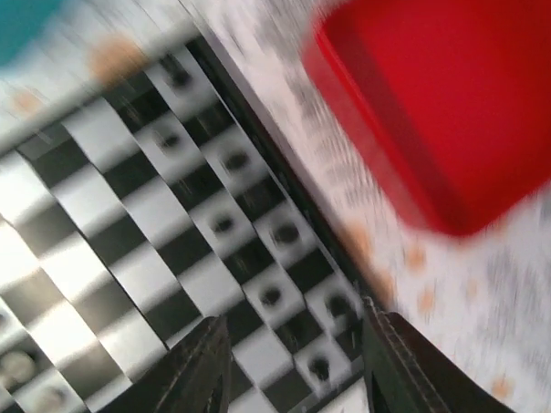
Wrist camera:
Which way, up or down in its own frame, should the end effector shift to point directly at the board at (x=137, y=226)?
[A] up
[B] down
B
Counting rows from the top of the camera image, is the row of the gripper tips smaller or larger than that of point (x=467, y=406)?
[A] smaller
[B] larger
A
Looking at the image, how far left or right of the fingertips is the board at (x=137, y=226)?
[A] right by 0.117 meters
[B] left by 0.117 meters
B
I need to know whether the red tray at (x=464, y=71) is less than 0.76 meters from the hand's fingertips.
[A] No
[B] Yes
B
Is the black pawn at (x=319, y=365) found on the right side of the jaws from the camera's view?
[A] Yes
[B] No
A
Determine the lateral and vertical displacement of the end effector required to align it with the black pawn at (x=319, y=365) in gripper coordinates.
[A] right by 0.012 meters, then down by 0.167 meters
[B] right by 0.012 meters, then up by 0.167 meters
A
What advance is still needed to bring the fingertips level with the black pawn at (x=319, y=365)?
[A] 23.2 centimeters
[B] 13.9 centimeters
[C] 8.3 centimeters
B
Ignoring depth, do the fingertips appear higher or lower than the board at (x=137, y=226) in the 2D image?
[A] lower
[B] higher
A
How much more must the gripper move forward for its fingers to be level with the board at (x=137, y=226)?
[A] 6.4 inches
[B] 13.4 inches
A
